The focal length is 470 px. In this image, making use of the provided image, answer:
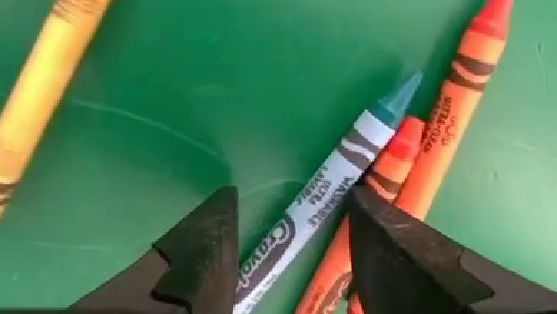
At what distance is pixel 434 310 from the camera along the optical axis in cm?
7.0

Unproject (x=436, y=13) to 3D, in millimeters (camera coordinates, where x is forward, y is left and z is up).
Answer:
(105, -35, 32)

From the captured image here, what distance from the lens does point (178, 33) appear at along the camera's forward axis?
0.323 ft

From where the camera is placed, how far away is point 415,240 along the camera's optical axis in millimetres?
81

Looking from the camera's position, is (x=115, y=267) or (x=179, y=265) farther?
(x=115, y=267)

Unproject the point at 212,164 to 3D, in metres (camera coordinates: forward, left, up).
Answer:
(0.112, 0.016, -0.002)

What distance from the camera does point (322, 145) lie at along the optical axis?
0.11 meters

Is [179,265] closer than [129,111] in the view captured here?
Yes

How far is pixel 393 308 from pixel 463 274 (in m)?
0.02

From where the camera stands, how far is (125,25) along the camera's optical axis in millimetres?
96

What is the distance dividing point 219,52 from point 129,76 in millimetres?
21

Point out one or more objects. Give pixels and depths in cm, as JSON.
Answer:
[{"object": "lone yellow crayon", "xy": [62, 49], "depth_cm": 8.9}, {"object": "blue-grey crayon", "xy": [321, 208], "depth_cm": 11.4}]

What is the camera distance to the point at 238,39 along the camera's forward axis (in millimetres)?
101

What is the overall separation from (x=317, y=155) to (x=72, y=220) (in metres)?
0.06

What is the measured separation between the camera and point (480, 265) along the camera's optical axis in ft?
0.24

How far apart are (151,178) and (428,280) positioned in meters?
0.07

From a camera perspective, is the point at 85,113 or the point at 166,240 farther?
the point at 85,113

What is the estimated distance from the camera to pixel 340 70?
0.351ft
